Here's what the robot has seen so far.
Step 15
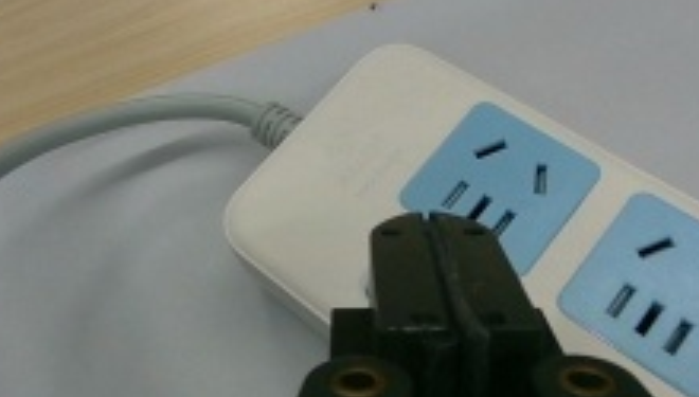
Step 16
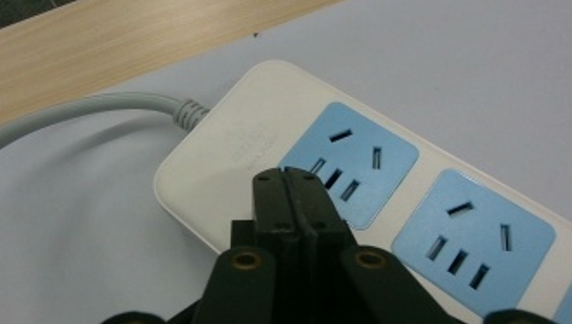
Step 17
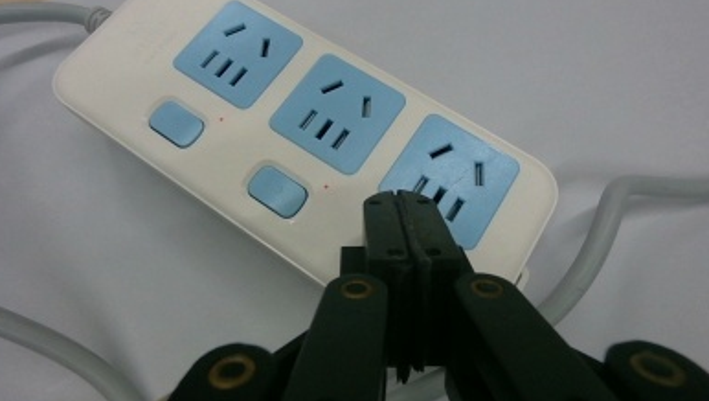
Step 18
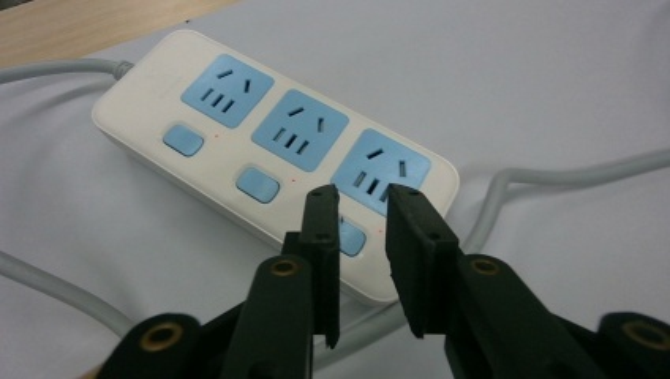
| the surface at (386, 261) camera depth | 5.3 inches |
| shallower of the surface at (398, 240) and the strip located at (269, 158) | The surface at (398, 240) |
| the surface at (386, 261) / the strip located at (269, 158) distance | 2.6 inches |
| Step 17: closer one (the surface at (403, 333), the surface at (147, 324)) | The surface at (403, 333) |
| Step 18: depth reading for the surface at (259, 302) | 2.4 inches |
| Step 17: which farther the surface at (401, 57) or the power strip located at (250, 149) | The surface at (401, 57) |
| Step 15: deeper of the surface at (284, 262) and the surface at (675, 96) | The surface at (675, 96) |
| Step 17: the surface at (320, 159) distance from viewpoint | 4.9 inches |
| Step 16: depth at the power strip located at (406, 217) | 4.5 inches |
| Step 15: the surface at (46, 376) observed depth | 7.2 inches |
